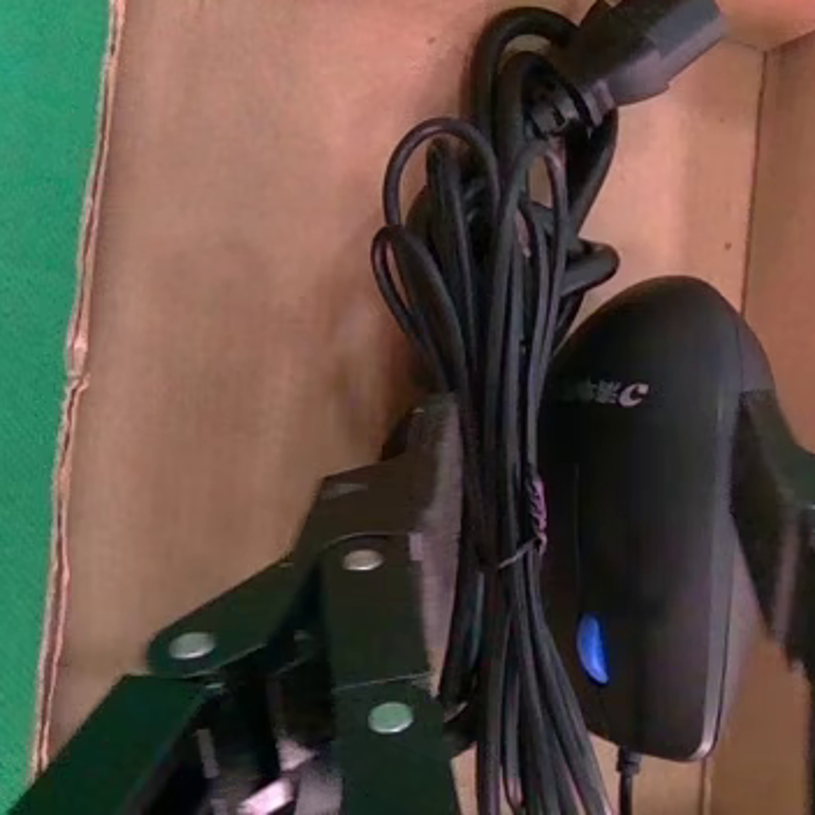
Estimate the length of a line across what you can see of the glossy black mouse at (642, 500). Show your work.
Actual size ≈ 9.2 cm
Opposite edges: (621, 752), (662, 280)
Size in pixels = √((662 - 621)² + (752 - 280)²) = 474 px
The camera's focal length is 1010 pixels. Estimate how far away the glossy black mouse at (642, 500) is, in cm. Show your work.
Distance = focal length × actual size / size in pixels = 1010 × 9.2 / 474 = 19.6 cm
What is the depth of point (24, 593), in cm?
18.1
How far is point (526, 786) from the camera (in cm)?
18.7
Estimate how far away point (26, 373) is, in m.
0.181
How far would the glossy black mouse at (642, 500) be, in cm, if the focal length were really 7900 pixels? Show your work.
Distance = focal length × actual size / size in pixels = 7900 × 9.2 / 474 = 153.3 cm
